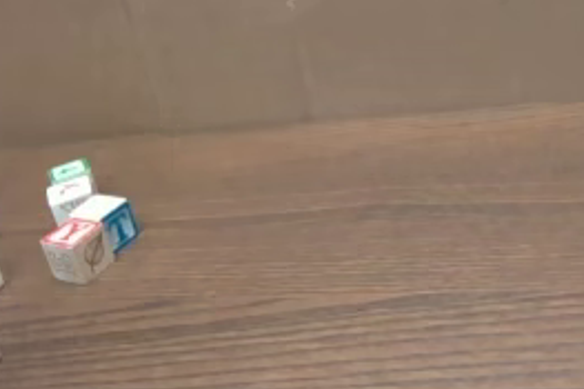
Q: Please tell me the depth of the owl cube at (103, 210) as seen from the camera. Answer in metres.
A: 0.494
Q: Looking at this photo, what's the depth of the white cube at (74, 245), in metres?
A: 0.461
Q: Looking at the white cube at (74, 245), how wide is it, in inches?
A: 1.4
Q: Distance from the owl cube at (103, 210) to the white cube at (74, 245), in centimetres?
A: 3.9
